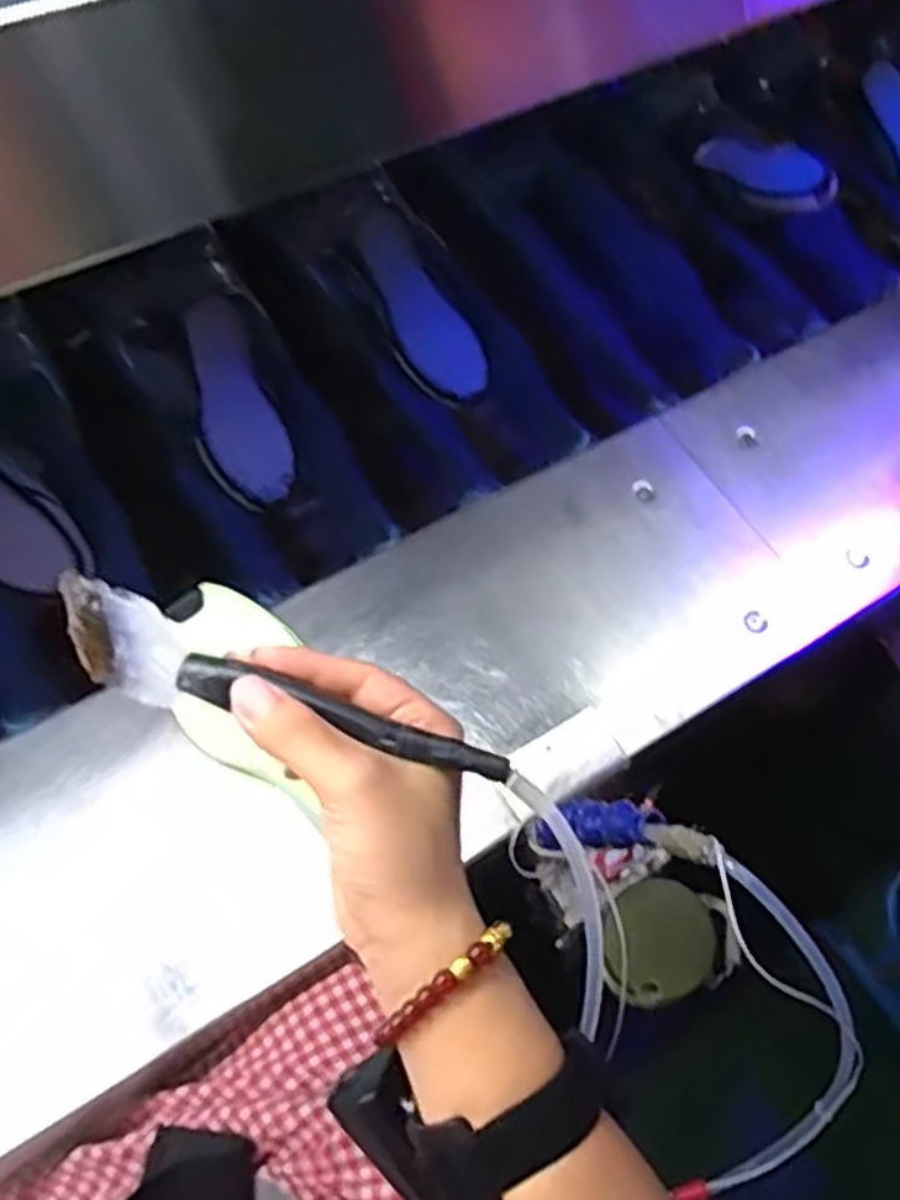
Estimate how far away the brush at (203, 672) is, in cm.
32.5
